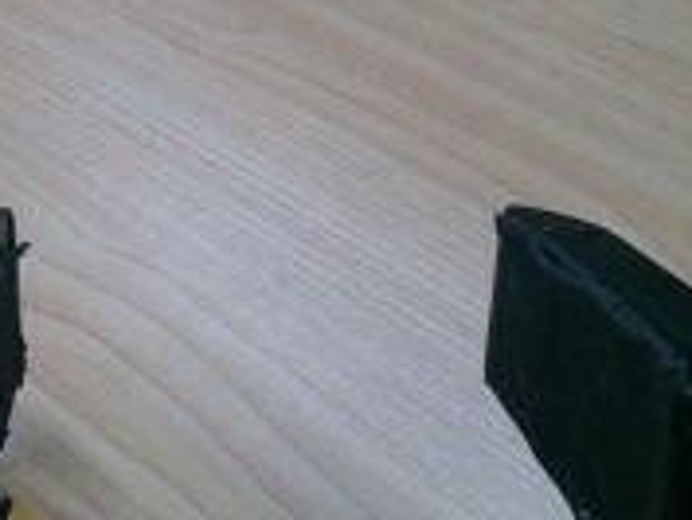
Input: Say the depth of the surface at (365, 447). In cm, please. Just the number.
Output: 21.1
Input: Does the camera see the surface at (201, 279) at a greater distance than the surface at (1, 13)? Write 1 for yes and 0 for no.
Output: 0
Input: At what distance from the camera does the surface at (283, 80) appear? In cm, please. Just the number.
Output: 27.8
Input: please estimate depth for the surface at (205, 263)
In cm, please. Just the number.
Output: 23.7
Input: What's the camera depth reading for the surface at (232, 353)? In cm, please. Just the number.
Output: 22.2
